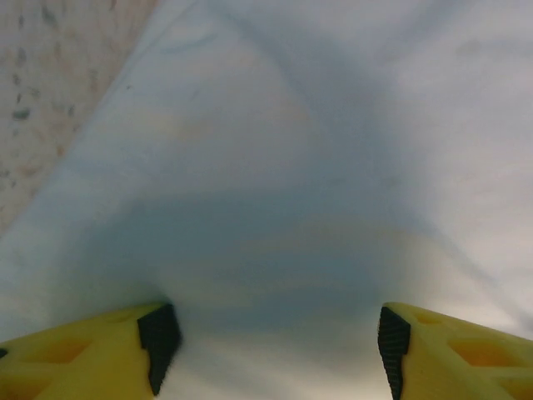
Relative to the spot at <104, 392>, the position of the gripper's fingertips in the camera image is higher.
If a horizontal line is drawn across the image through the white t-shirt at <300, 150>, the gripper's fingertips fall below it.
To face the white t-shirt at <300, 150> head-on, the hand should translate 0.8 cm to the right and 4.2 cm up.
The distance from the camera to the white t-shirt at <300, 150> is 9.6 cm.
